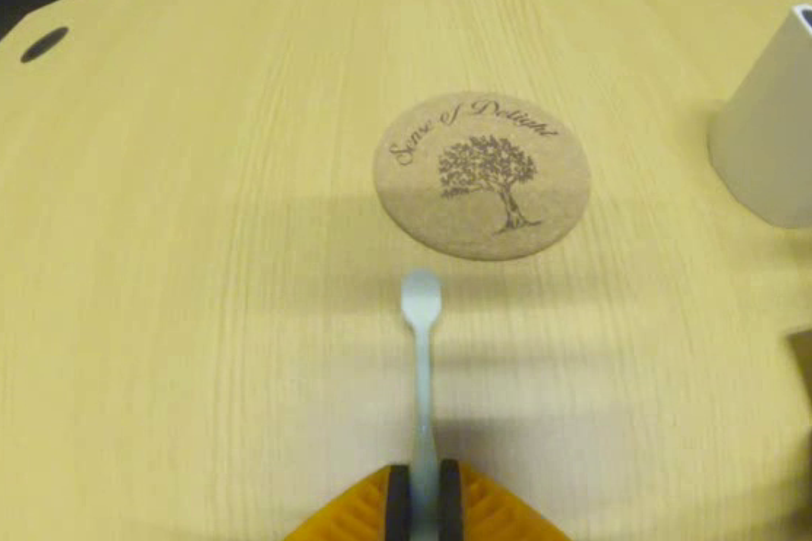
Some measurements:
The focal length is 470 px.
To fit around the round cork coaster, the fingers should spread 9.5 cm.
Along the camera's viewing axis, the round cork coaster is 19.4 cm out.
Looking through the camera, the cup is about 16.0 cm away.
